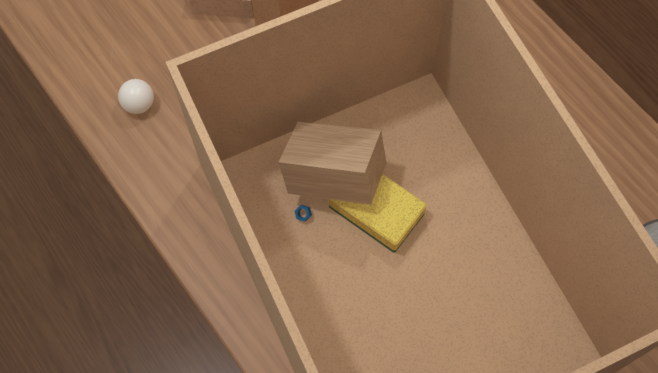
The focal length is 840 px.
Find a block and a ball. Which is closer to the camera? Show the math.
Block: pixel (334, 162), depth ~ 86.3 cm
Ball: pixel (136, 96), depth ~ 95.3 cm
Compare the depths: 86.3 < 95.3
Closer: block
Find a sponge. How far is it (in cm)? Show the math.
Pixel: (384, 214)
Endpoints: (361, 229), (394, 182)
Size in the image = sqrt((394 - 361)**2 + (229 - 182)**2) = 57 px
Actual size ~ 6.2 cm
Distance from the camera = focal length * actual size / size in the image = 840 * 6.2 / 57 = 91.4 cm
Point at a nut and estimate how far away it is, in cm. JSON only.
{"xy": [299, 216], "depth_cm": 92.6}
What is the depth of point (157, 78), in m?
1.005
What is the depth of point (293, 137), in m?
0.898
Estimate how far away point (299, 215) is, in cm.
92.5
